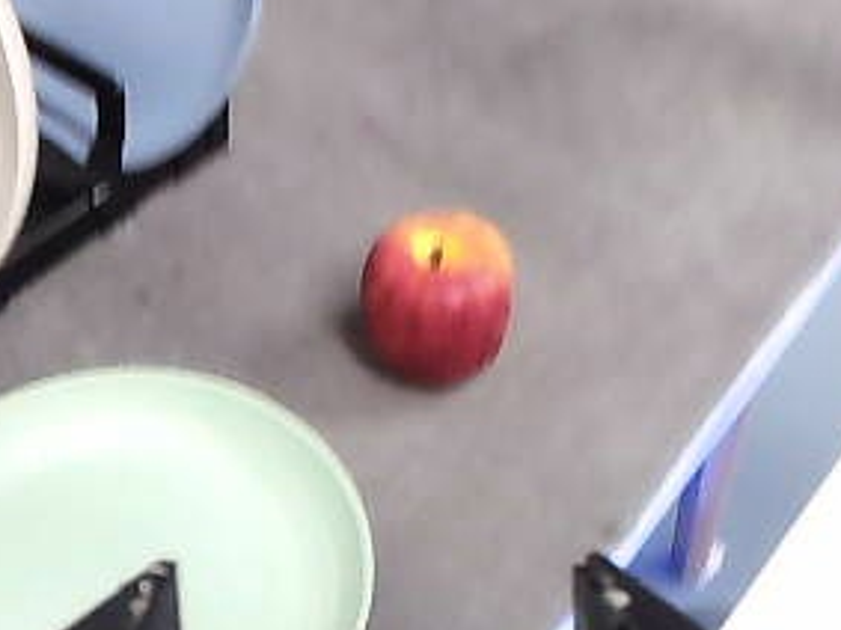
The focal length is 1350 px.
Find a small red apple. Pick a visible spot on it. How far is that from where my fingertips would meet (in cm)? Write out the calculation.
Where the fingertips would meet: at (378, 603), depth ≈ 13.3 cm
Small red apple: at (438, 271), depth ≈ 59.8 cm
Forward = object depth - fingertip depth = 59.8 - 13.3 = 46.5 cm
Right of the fingertips ≈ 2.6 cm
Down from the fingertips ≈ -5.3 cm
Total distance = √(forward² + right² + down²) = √(46.5² + 2.6² + (-5.3)²) = 46.9 cm
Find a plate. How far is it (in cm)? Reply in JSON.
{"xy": [75, 479], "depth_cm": 57.2}
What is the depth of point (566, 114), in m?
0.78
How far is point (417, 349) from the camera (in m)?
0.61
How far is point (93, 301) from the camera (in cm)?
65.0
